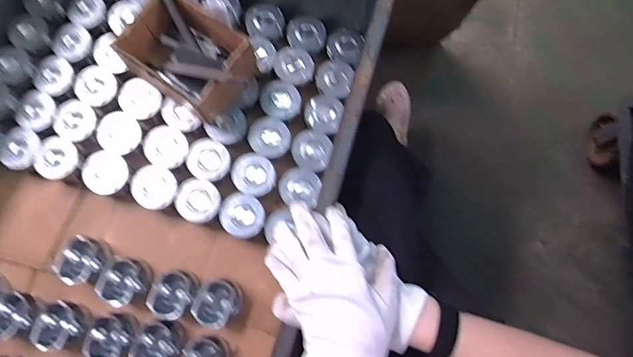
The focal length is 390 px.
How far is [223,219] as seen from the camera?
692 mm

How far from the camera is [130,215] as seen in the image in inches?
28.75

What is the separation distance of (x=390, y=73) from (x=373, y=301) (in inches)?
34.31

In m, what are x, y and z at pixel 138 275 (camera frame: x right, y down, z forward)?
(-0.307, 0.167, 0.677)

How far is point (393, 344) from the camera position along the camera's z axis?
0.395 m

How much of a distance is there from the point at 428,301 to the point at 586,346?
0.853 m

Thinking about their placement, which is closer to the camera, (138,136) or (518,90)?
(138,136)

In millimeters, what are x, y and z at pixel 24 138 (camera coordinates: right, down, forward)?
(-544, -75, 730)

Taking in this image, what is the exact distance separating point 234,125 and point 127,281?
33.0cm

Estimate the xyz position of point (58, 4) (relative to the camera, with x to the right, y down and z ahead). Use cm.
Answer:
(-53.0, -35.6, 80.8)

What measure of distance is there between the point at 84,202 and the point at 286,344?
0.529 m

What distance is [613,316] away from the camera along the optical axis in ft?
3.288

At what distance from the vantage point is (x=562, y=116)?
3.922ft

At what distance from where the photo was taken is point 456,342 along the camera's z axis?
1.291ft

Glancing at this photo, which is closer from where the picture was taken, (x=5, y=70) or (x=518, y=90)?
(x=5, y=70)

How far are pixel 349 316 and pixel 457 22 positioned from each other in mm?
895

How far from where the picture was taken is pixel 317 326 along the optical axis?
367 millimetres

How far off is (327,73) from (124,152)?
0.410m

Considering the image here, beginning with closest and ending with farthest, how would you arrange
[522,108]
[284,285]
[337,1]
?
[284,285] < [337,1] < [522,108]

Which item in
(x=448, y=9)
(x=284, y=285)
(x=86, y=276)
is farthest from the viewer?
(x=448, y=9)

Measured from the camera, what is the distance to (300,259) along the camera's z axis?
40.2cm

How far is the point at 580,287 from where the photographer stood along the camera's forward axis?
40.79 inches

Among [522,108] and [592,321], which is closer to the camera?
[592,321]
